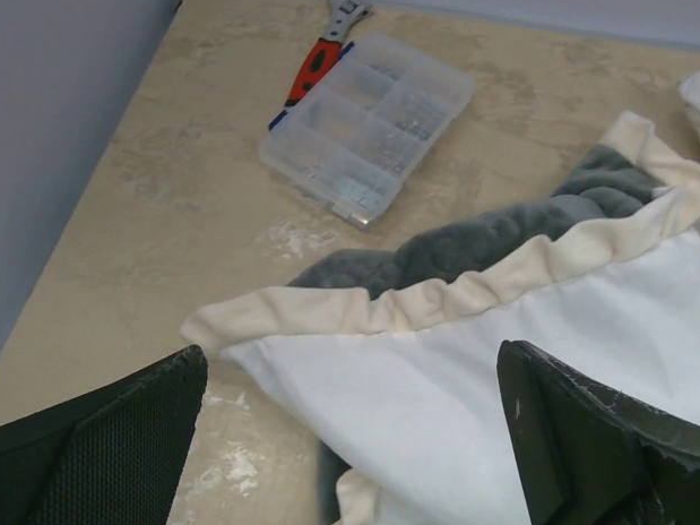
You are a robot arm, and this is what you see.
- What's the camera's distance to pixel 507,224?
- 38.6 centimetres.
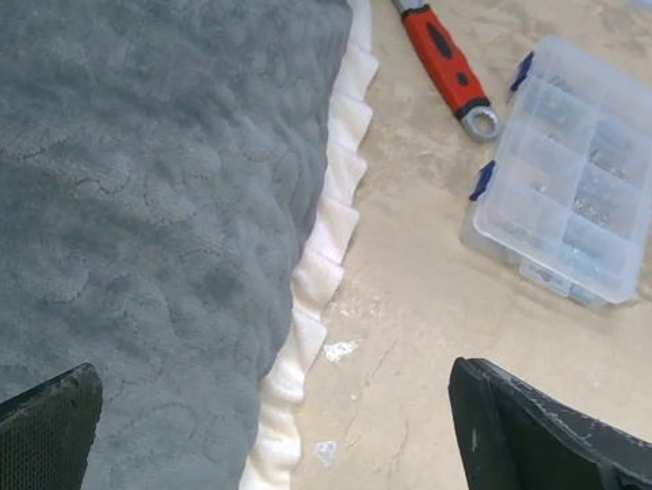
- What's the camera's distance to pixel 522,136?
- 46.2 centimetres.
